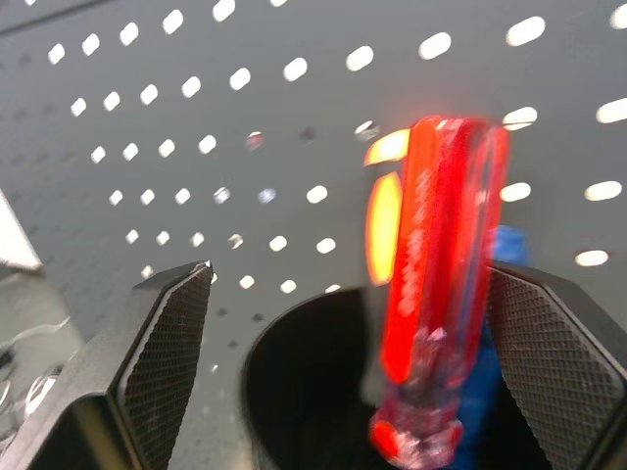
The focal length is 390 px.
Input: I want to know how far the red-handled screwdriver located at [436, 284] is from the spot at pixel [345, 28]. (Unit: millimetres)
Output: Around 87mm
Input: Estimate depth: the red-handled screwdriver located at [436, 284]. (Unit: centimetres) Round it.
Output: Around 8cm
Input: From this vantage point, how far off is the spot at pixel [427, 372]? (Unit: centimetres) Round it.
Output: Around 9cm
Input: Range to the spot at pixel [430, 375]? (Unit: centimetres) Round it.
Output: Around 9cm
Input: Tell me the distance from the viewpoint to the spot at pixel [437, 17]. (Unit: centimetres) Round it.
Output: Around 11cm
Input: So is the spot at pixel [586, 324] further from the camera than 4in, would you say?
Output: No
